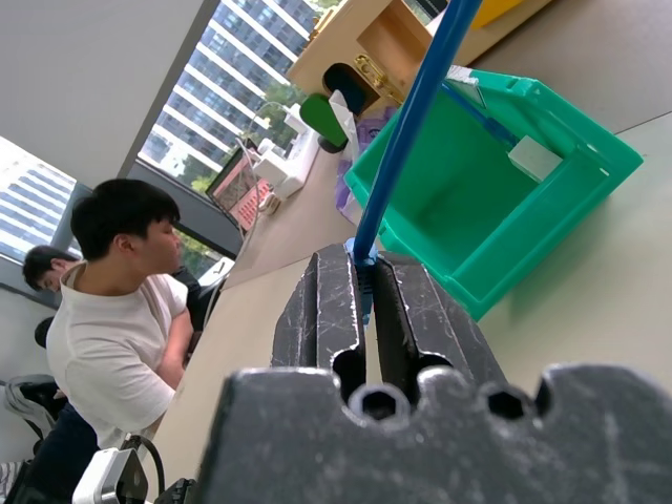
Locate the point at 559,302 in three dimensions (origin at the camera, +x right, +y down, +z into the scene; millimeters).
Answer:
(124, 28, 223)

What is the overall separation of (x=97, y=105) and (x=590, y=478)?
1.22m

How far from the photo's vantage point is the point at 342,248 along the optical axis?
0.295ft

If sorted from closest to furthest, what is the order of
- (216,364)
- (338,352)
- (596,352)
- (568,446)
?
(568,446)
(338,352)
(596,352)
(216,364)

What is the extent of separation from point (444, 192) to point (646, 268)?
171 mm

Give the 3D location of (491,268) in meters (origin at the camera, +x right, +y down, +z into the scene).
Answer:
(0.089, 0.010, 0.227)

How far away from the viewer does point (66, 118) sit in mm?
1044

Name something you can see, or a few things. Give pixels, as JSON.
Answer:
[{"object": "thin blue cord", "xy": [498, 129]}, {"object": "blue cable", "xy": [415, 117]}]

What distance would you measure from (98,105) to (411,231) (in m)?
1.02

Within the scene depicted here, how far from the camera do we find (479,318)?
0.768 feet

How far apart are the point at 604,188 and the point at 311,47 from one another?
0.34m

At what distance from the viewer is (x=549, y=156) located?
0.803 feet

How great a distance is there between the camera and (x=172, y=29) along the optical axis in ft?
2.93

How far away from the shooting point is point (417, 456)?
0.04 m

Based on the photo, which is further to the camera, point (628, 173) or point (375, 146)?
point (375, 146)

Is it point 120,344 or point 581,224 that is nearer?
point 581,224

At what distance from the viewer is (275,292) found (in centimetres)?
59.4

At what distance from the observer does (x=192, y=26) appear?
2.873 feet
